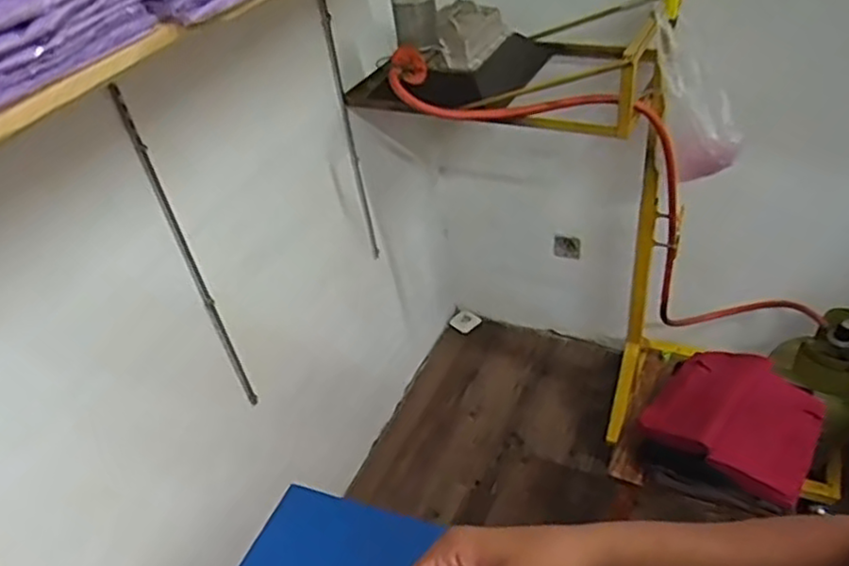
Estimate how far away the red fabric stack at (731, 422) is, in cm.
124.5
